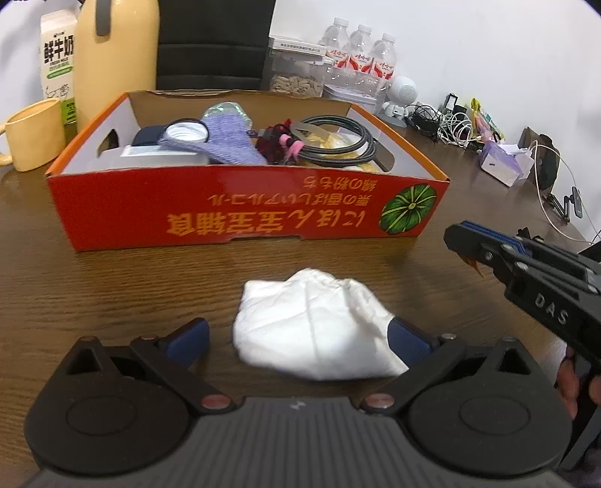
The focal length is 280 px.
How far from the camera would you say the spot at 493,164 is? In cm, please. around 54.2 cm
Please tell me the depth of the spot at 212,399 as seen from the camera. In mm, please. around 60 mm
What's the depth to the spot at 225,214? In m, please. around 0.189 m
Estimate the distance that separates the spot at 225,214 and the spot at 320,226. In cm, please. around 7.7 cm
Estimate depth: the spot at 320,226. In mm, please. around 224 mm
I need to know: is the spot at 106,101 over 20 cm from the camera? yes
